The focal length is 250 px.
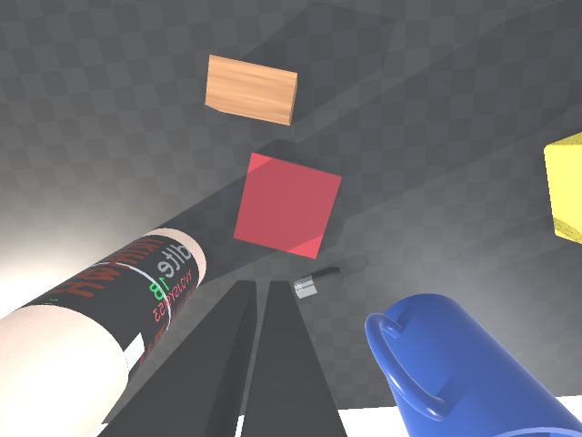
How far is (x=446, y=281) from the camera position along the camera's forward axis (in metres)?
0.198

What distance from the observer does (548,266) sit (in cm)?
19.3

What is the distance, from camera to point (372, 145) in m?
0.171

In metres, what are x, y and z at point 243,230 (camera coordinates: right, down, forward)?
(-0.034, 0.009, 0.181)

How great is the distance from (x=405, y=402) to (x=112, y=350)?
0.161 metres

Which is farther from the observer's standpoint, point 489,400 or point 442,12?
point 442,12

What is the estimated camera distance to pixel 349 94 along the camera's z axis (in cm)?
16.3

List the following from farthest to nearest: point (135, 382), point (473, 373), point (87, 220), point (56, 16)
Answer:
point (135, 382) > point (87, 220) > point (56, 16) > point (473, 373)

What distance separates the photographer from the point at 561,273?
0.194m

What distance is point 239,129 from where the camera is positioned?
6.70 inches

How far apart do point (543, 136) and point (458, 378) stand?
0.163m

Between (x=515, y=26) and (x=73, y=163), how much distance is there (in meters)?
0.300

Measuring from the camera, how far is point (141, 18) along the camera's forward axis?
154 mm

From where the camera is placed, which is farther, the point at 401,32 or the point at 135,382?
the point at 135,382

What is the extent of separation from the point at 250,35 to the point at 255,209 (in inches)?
4.27

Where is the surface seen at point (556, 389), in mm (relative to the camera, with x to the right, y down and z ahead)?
(238, 153, 226)

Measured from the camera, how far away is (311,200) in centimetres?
17.4
